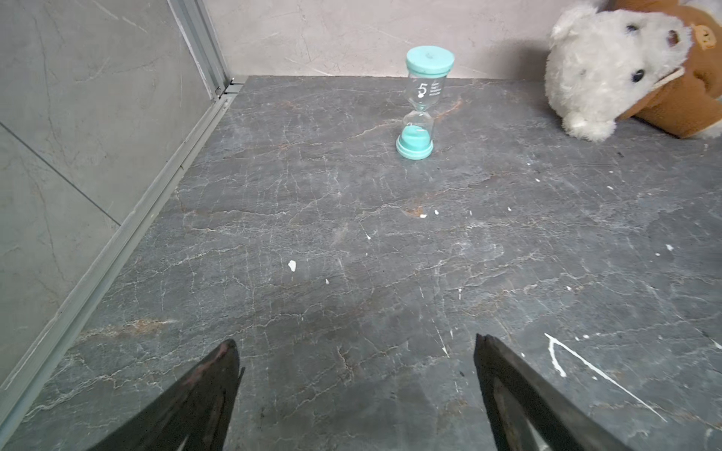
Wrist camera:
Point column 380, row 272 or point column 200, row 153: which one is farther away from the camera?
Answer:
point column 200, row 153
Point column 628, row 245 is how far from the camera in cm? Leave out the unit.
Answer:
22.4
Camera-wise, point column 576, row 297 or point column 438, row 373, which is closer?
Answer:
point column 438, row 373
